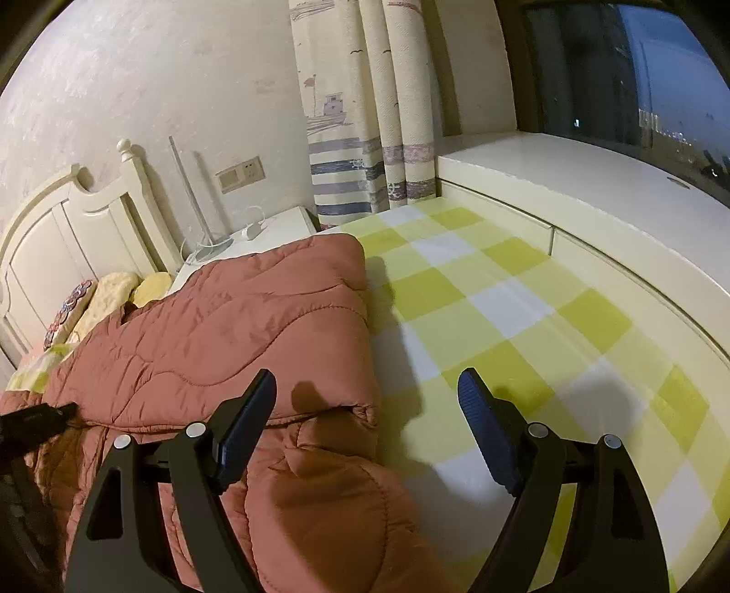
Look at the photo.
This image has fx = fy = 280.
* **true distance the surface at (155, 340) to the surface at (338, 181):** 0.63 meters.
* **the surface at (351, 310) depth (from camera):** 0.18 meters.
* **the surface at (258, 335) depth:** 0.18 meters.
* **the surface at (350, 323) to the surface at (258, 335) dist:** 0.06 meters.
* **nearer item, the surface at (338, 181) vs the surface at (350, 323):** The surface at (350, 323).
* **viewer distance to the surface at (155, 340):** 0.23 meters.
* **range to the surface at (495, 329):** 0.19 meters.
